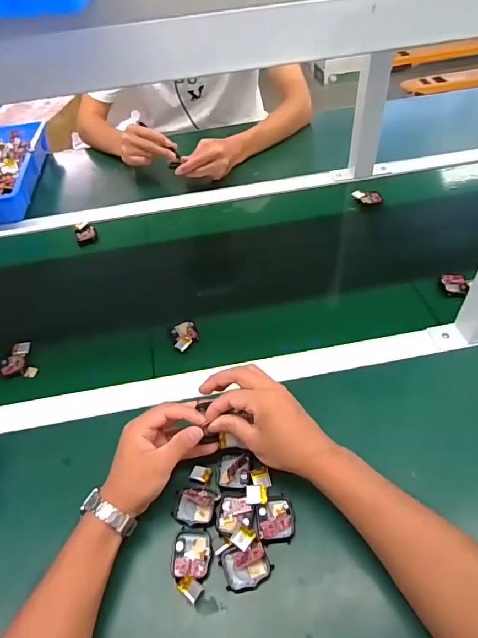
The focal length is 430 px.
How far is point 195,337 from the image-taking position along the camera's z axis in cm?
60.5

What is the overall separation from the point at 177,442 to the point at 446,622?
0.275 m

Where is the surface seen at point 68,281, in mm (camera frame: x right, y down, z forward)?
(-501, -109, 1254)

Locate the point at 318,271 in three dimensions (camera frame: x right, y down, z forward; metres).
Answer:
(0.249, -0.147, 1.339)

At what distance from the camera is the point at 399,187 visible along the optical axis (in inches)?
30.59

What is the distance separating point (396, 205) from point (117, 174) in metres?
0.588

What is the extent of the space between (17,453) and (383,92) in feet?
2.569

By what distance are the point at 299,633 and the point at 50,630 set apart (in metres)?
0.213

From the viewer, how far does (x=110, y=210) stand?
84.6 centimetres

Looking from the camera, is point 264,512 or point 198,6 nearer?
point 198,6

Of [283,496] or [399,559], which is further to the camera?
[283,496]

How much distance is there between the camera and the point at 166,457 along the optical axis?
43.7 centimetres

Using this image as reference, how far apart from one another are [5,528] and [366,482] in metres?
0.386

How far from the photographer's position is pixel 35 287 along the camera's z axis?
4.007 ft

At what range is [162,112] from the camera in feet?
3.561

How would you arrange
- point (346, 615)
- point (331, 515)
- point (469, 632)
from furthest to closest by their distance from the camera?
point (331, 515)
point (346, 615)
point (469, 632)

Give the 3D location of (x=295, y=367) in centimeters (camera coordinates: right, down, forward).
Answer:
(7.7, 6.6, 58.4)

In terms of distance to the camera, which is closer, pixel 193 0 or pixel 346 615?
pixel 193 0

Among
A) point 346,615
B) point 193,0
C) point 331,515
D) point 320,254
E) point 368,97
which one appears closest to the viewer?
point 193,0

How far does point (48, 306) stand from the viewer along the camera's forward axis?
4.017ft

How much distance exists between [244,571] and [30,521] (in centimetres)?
24.9

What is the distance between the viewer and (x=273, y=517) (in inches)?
17.43

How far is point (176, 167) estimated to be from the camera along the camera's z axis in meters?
0.859
